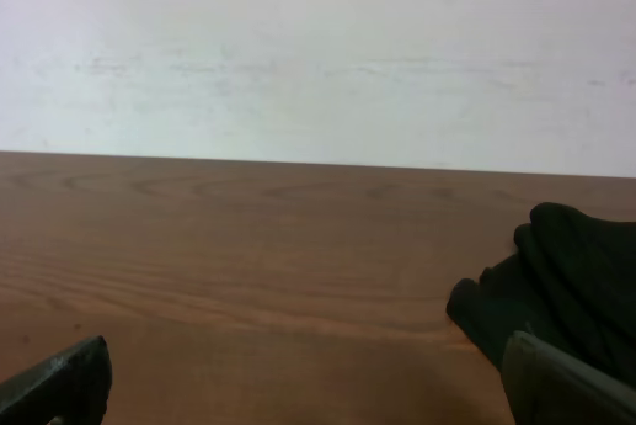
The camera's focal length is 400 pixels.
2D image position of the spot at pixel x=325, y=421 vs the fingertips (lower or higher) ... lower
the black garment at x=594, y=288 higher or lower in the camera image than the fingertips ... higher
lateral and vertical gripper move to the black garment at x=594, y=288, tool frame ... 22.9 cm to the right / 10.8 cm down
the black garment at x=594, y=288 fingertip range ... 31.7 cm
